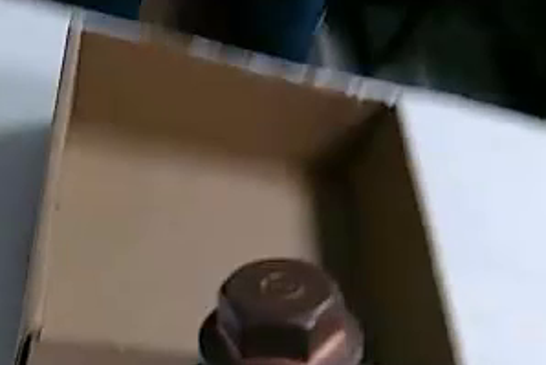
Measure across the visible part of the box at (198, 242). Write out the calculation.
True size ~ 15.8 cm
Edges: (38, 219), (439, 278)
Size in pixels = sqrt((439 - 38)**2 + (278 - 219)**2) = 405 px
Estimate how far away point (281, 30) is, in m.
1.168
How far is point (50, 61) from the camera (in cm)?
44.1
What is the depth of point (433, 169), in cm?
49.0
